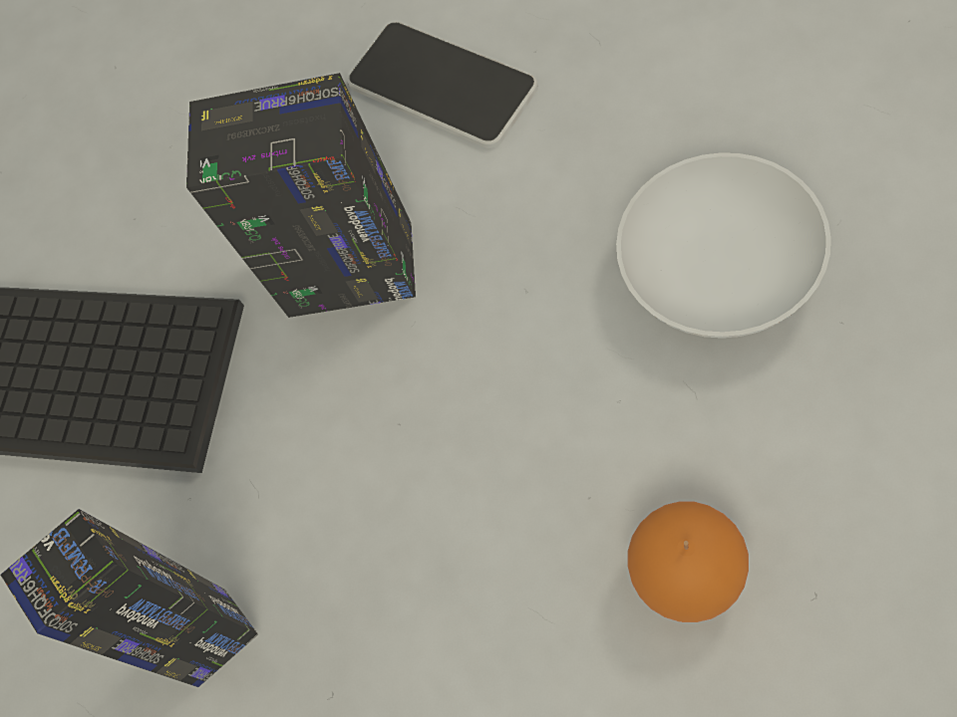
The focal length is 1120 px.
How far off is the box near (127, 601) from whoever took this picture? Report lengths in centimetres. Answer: 58.3 cm
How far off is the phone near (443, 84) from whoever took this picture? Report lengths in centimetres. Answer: 86.6 cm
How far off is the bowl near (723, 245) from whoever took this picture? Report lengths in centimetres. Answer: 76.9 cm
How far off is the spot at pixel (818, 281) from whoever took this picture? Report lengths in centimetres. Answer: 70.7 cm
